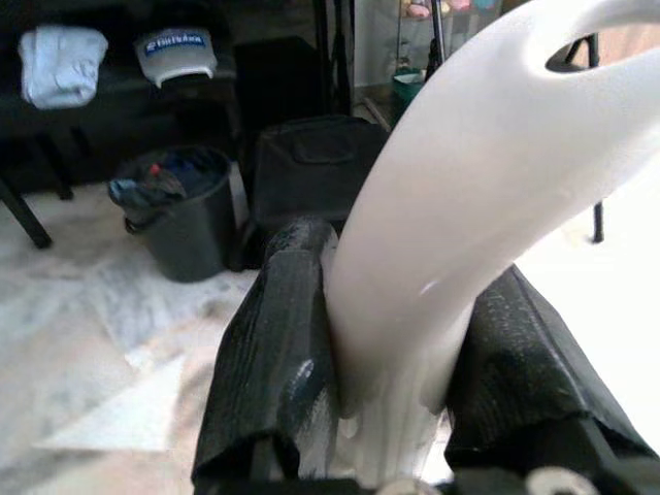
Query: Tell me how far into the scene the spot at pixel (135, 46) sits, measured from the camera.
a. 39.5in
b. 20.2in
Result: a
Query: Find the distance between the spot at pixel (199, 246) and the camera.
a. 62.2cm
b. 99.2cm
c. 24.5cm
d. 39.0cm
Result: b
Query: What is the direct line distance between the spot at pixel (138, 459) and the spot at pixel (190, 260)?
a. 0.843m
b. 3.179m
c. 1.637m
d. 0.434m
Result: d
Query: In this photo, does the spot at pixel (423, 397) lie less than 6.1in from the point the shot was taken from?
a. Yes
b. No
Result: a
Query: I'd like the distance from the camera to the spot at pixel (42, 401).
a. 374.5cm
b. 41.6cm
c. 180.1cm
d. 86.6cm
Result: d
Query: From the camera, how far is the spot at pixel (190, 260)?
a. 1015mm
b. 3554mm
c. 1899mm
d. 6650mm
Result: a
